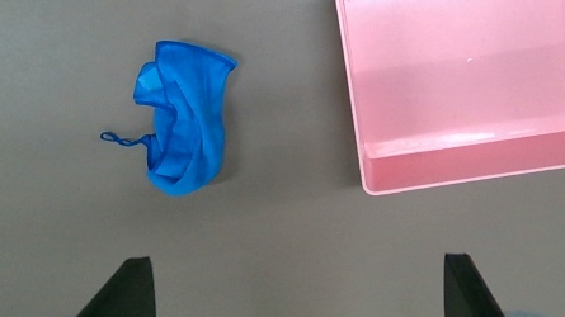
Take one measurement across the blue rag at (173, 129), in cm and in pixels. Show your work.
Physical span ~ 17.6 cm
Endpoints: (147, 172), (221, 54)
Span in pixels = sqrt((221 - 147)**2 + (172 - 54)**2) = 139 px
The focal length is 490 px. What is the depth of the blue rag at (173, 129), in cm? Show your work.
Distance = focal length * physical span / span in pixels = 490 * 17.6 / 139 = 62.0 cm
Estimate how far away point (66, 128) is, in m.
0.646
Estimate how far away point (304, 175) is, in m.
0.654
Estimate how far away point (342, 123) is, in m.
0.641
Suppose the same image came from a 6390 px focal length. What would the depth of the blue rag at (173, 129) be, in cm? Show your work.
Distance = focal length * physical span / span in pixels = 6390 * 17.6 / 139 = 809.1 cm
